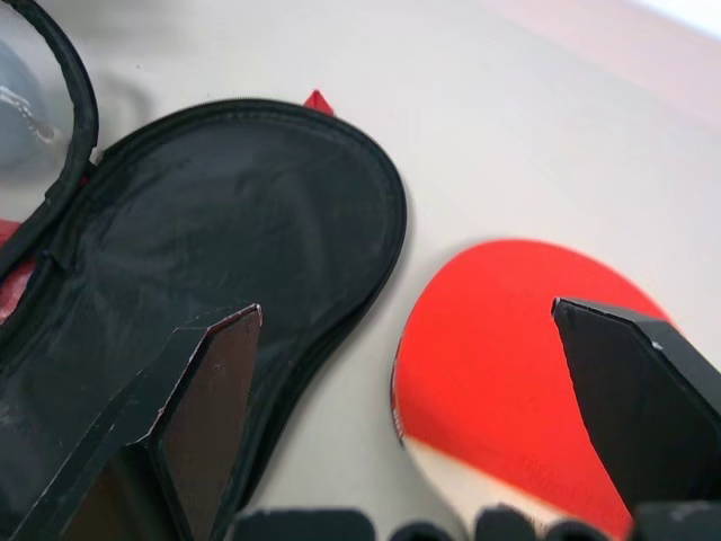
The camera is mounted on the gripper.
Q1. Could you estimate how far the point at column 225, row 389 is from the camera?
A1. Roughly 7.9cm

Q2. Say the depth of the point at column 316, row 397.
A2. Roughly 19.3cm

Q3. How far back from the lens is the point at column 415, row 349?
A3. Roughly 20.1cm

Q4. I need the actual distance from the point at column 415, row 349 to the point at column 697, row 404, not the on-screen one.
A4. Roughly 14.3cm

